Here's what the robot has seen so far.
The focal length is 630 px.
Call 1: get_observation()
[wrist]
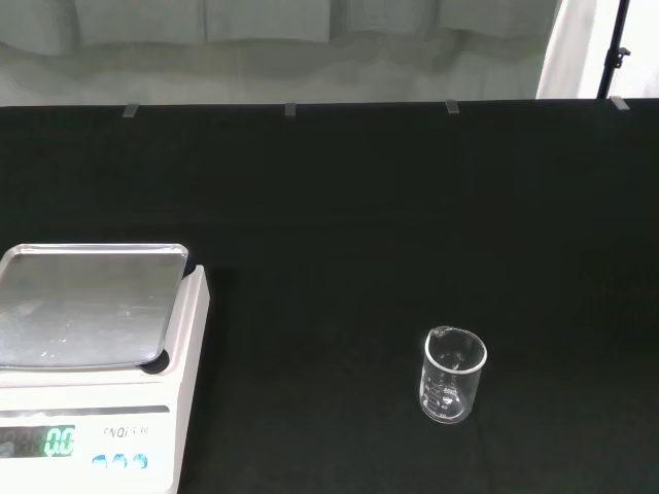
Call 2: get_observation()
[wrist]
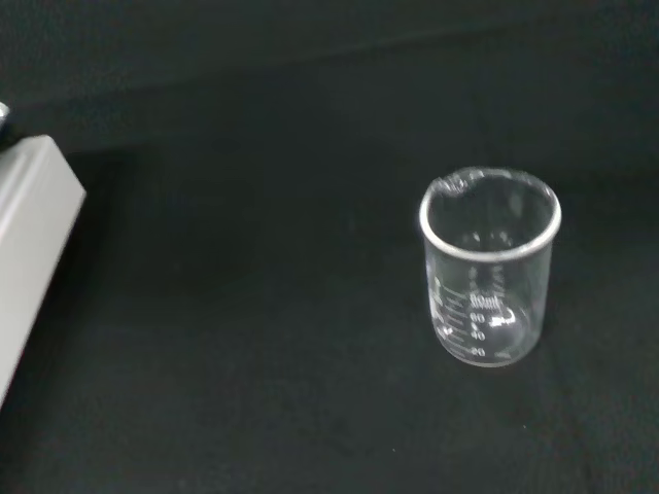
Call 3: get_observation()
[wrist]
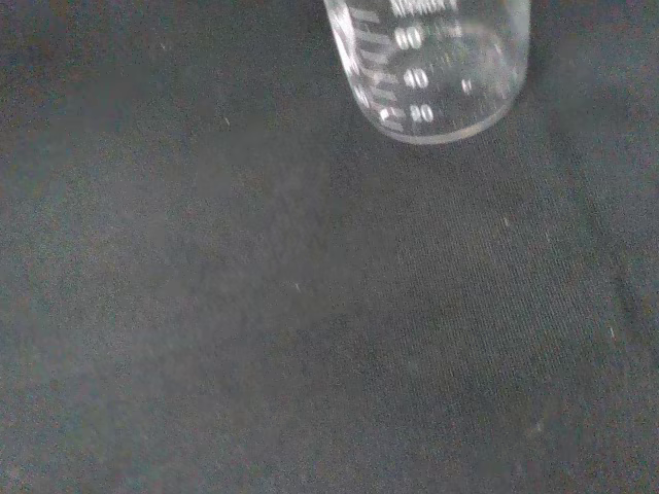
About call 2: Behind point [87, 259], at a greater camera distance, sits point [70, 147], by 9.3 cm.
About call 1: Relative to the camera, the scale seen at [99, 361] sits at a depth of 53.9 cm.
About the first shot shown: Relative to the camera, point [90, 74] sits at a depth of 123.8 cm.
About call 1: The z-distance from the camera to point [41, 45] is 120.1 cm.
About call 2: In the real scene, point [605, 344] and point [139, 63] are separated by 44.6 cm, point to point.
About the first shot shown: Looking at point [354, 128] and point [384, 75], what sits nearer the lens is point [354, 128].
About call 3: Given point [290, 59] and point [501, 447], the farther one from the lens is point [290, 59].
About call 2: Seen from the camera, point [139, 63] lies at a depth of 55.3 cm.
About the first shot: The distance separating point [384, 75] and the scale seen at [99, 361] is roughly 92.9 cm.
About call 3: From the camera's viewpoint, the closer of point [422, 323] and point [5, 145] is point [422, 323].
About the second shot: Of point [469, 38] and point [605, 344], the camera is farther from point [469, 38].
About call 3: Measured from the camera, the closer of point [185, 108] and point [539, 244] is point [539, 244].
